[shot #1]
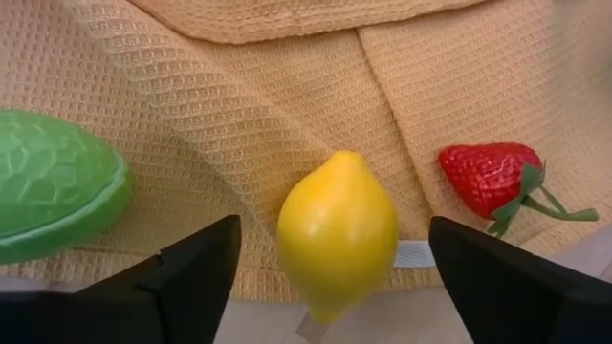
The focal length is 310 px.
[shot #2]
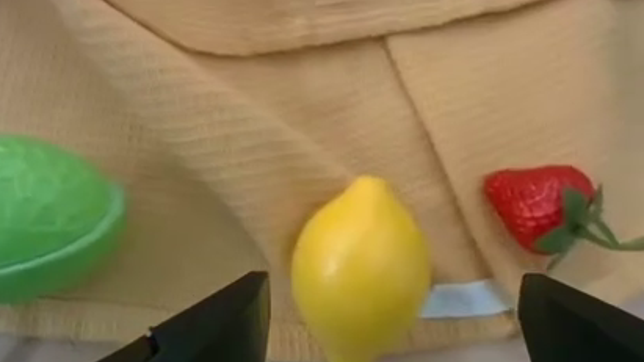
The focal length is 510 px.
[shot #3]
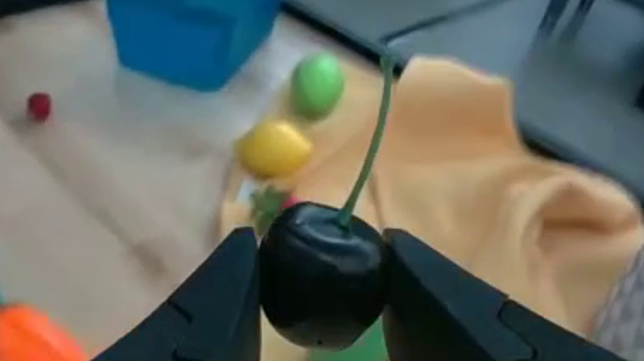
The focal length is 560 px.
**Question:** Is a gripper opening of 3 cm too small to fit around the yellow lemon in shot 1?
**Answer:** Yes.

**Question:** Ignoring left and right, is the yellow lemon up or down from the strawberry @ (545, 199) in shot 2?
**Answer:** Down.

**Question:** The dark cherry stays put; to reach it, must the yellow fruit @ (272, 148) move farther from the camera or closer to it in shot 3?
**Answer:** Closer.

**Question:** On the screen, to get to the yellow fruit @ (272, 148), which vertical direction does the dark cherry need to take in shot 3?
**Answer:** Up.

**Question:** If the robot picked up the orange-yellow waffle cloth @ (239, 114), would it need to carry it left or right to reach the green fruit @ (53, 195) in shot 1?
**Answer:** Left.

